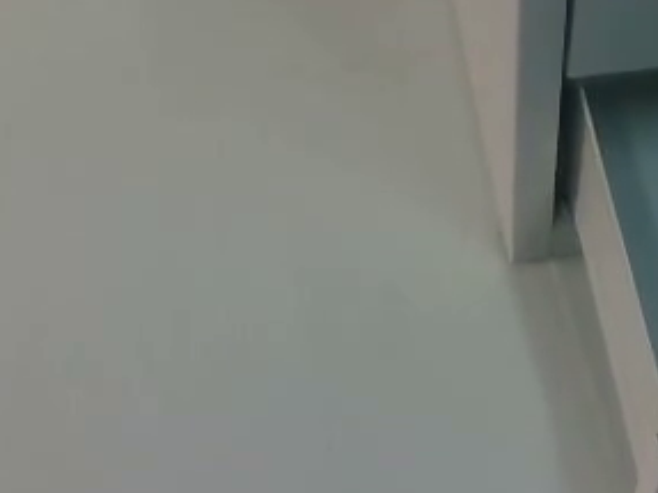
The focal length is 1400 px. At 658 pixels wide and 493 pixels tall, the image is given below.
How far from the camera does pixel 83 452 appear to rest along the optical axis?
50.9 centimetres

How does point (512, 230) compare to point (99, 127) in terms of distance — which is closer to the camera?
point (512, 230)

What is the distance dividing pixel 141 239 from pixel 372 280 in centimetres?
9.5

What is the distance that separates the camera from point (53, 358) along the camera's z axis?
0.535 metres

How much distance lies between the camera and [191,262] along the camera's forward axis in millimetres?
557

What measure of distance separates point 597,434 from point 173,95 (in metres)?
0.240

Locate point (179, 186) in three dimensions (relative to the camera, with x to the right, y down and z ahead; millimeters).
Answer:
(-61, -24, 582)

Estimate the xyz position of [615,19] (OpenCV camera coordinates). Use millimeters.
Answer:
(91, -72, 445)

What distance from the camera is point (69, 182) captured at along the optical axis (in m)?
0.588

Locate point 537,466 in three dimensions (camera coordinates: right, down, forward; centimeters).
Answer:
(7.3, 7.8, 49.0)

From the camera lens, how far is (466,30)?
587 mm

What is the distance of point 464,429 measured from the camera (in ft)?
1.645

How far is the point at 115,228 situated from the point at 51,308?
0.043 m

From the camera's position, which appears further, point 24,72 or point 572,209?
point 24,72

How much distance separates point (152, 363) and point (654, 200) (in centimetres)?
19.8

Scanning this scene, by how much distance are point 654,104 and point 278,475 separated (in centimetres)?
20.6

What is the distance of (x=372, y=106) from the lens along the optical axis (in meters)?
0.601

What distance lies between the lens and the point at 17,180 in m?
0.591

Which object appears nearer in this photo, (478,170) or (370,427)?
(370,427)

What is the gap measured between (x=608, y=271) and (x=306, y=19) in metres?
0.219

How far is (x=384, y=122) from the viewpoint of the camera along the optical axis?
59.5 centimetres
